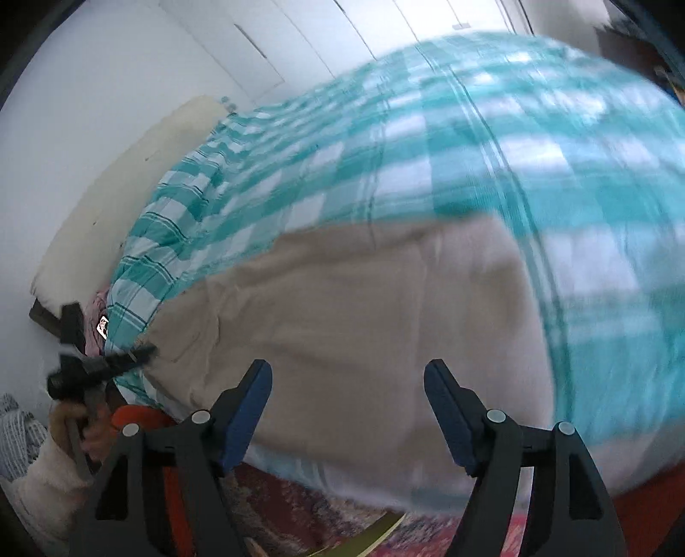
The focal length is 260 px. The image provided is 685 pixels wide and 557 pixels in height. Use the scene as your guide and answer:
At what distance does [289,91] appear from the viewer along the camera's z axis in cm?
177.3

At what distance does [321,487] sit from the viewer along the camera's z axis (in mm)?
185

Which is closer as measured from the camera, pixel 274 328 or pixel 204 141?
pixel 274 328

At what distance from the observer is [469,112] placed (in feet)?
1.06

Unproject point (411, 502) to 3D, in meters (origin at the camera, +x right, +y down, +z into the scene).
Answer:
(0.047, 0.151, 0.144)

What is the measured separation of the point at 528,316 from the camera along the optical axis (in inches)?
5.20

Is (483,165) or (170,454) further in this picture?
(483,165)

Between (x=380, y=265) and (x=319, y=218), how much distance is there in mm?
169

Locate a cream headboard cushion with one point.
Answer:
(129, 180)

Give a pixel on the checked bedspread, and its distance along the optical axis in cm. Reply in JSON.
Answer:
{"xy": [471, 150], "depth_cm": 27.4}

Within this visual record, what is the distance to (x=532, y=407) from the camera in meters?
0.10

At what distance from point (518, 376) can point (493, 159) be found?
0.26 metres

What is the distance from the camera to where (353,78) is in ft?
3.01

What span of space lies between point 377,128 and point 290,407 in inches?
19.20

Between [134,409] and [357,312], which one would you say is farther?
[134,409]

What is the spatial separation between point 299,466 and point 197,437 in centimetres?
16.5

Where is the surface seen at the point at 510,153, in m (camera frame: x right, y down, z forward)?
(0.196, -0.169, 0.237)

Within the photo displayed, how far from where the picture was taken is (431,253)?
0.711ft

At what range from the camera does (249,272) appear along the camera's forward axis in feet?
1.19
